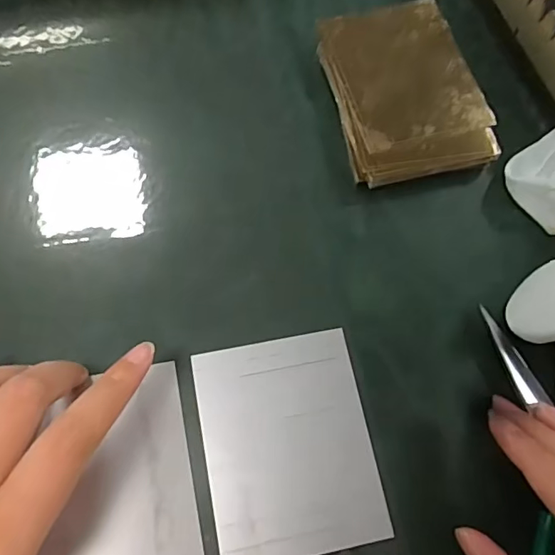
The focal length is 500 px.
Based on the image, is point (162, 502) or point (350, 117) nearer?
point (162, 502)

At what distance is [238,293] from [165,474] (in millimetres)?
95

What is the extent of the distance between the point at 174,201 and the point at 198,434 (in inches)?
4.90

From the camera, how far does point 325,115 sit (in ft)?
1.000

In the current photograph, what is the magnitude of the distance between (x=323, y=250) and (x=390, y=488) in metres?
0.124

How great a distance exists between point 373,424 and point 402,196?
0.130 metres

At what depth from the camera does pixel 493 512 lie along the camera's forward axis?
242 mm

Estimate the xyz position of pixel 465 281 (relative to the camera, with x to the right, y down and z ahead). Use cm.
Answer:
(10.2, 0.2, 27.6)

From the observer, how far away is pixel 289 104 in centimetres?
30.8

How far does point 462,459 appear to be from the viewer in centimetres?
25.1

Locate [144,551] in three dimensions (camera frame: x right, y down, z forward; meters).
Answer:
(-0.060, 0.123, 0.226)

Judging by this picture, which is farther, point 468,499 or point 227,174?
point 227,174

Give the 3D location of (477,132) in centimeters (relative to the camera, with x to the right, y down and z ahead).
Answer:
(11.6, -8.4, 29.1)

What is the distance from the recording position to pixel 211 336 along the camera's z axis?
0.259 m

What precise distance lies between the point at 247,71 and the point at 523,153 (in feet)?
0.579

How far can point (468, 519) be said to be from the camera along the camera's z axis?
0.786 feet

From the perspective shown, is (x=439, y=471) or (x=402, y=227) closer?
(x=439, y=471)

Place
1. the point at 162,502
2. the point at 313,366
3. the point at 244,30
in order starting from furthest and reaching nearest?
the point at 244,30
the point at 313,366
the point at 162,502

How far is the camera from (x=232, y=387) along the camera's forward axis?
0.254 meters

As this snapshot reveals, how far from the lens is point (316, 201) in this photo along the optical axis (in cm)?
28.8

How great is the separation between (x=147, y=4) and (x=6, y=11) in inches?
3.60

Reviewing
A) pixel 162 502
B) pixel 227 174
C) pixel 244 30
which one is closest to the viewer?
pixel 162 502

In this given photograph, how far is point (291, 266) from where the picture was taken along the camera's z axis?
272 mm
